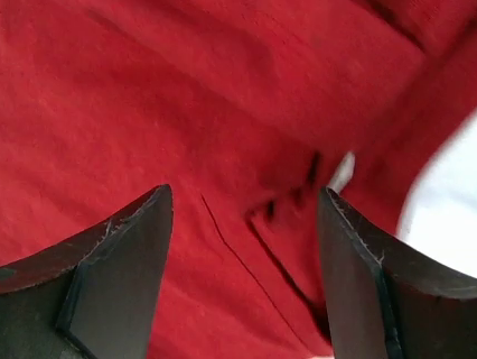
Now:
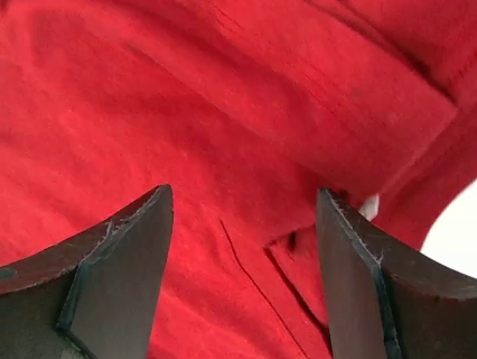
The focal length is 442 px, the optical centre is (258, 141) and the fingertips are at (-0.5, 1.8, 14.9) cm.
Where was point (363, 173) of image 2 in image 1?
[331, 129]
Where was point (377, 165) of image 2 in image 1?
[345, 118]
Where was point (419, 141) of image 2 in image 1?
[386, 90]
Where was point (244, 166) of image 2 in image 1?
[216, 133]
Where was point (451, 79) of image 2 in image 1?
[417, 22]
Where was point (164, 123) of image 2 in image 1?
[133, 94]
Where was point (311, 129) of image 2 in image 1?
[274, 85]
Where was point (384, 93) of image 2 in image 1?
[345, 42]
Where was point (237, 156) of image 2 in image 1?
[208, 123]
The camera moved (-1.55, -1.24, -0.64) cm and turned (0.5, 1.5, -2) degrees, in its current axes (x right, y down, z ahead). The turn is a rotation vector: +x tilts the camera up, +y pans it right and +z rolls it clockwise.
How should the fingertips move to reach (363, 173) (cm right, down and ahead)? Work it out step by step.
Same point in image 1: (331, 129)
Lens distortion: small
Without the rotation = (331, 129) rotated by (-0.5, -1.5, 2) degrees = (319, 135)
Shift in x = 319 - 363 = -44 px
Pixels from centre = 319 - 258 = 61 px
Depth = (focal length · move right - pixels from centre · move ahead) / shift = (442 · (-1.55) - 61 · (-0.64)) / (-44) = (-685.1 - (-39.04)) / (-44) = -646.06 / (-44) = 14.7 cm
Right of the camera = (x - centre x) · depth / focal length = (363 - 258) · 14.7 / 442 = 3.5 cm
Down from the camera = (y - centre y) · depth / focal length = (173 - 141) · 14.7 / 442 = 1.1 cm
From the fingertips = (right, down, depth) - fingertips = (3.5, 1.1, 14.7) - (-0.5, 1.8, 14.9) = (4.0, -0.7, -0.2) cm
Would the fingertips close on that exact spot? maybe
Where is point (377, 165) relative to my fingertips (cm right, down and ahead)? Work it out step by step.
Same point in image 1: (345, 118)
Lens distortion: small
Without the rotation = (345, 118) rotated by (-0.5, -1.5, 2) degrees = (334, 125)
Shift in x = 334 - 377 = -43 px
Pixels from centre = 334 - 258 = 76 px
Depth = (focal length · move right - pixels from centre · move ahead) / shift = (442 · (-1.55) - 76 · (-0.64)) / (-43) = (-685.1 - (-48.64)) / (-43) = -636.46 / (-43) = 14.8 cm
Right of the camera = (x - centre x) · depth / focal length = (377 - 258) · 14.8 / 442 = 4.0 cm
Down from the camera = (y - centre y) · depth / focal length = (165 - 141) · 14.8 / 442 = 0.8 cm
From the fingertips = (right, down, depth) - fingertips = (4.0, 0.8, 14.8) - (-0.5, 1.8, 14.9) = (4.5, -1.0, -0.1) cm
Would the fingertips close on that exact spot? maybe
